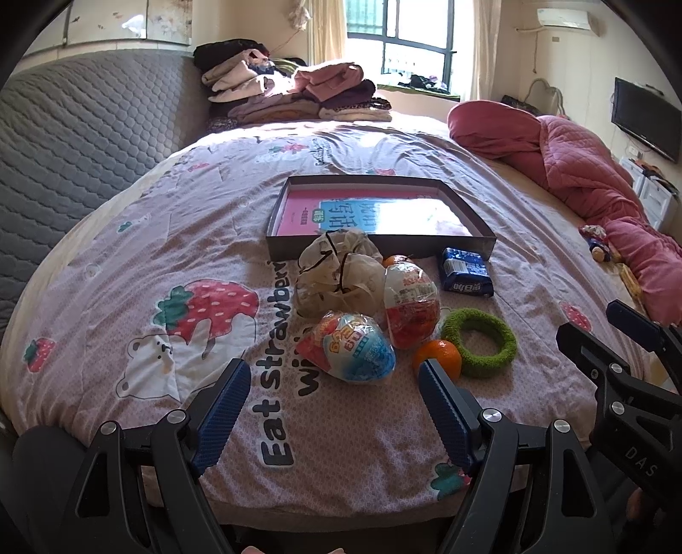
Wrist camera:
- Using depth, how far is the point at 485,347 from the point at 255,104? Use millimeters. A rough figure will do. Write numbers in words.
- one thousand four hundred forty-nine millimetres
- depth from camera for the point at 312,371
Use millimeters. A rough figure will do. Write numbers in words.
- two hundred seven millimetres
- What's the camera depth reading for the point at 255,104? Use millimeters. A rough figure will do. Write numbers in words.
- one thousand sixty-six millimetres
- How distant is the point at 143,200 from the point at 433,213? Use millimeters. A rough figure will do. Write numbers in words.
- six hundred one millimetres
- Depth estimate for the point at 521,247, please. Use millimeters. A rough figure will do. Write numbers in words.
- three hundred forty-one millimetres
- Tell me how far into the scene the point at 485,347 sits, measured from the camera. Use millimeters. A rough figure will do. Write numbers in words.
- two hundred twenty-five millimetres
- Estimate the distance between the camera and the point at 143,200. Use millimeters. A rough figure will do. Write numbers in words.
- four hundred forty-seven millimetres
